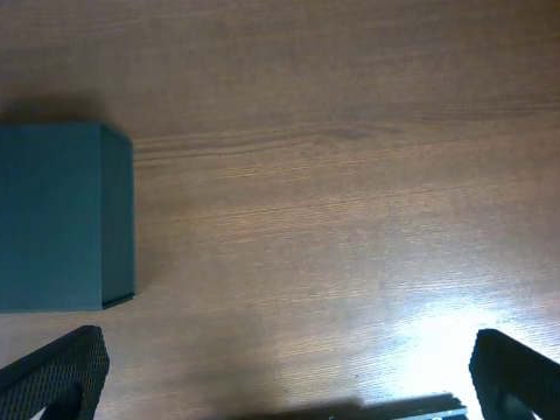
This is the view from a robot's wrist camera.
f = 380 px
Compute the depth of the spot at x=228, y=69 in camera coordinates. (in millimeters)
462
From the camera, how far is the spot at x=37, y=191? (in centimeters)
37.1
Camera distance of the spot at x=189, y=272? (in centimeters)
44.6
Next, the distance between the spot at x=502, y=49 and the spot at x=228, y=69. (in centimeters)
34.2
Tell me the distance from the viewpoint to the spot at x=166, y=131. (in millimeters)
458
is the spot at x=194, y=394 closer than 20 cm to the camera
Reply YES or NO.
NO
